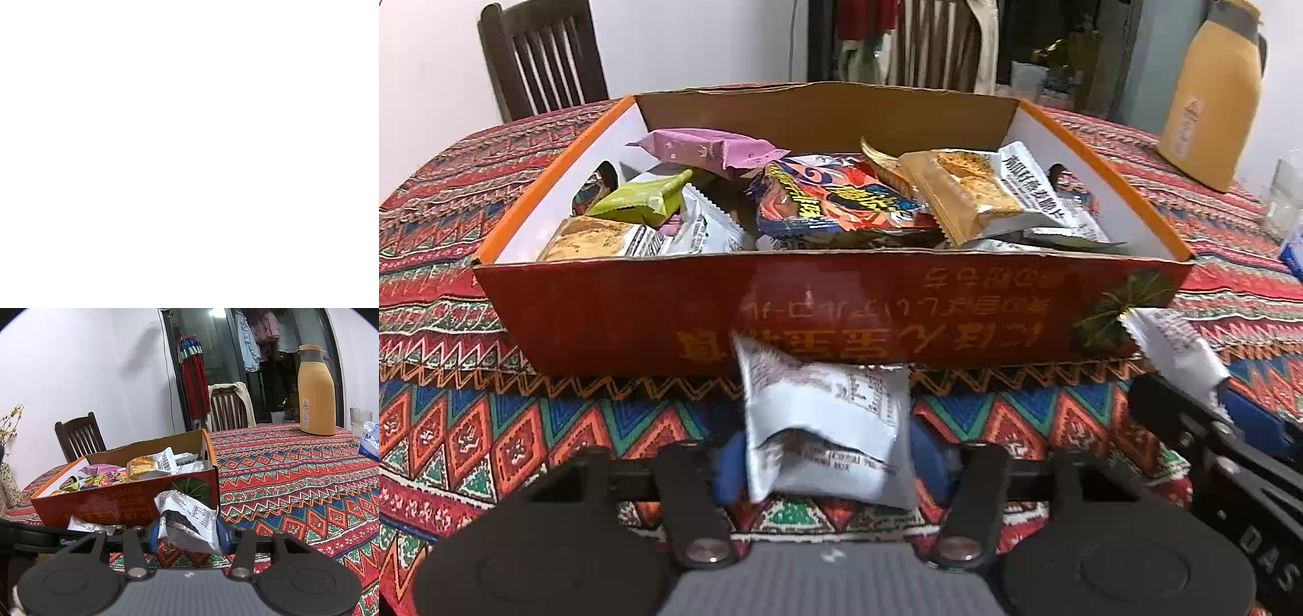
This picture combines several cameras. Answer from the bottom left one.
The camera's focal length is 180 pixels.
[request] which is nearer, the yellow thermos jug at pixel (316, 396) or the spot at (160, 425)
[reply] yellow thermos jug at pixel (316, 396)
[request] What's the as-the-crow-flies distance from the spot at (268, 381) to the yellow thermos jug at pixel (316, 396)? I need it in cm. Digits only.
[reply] 324.6
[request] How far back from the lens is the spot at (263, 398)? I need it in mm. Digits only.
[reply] 2960
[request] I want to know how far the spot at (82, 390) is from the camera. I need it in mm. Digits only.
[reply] 994
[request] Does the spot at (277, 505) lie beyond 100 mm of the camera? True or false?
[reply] True.
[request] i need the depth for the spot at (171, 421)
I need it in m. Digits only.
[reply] 1.879
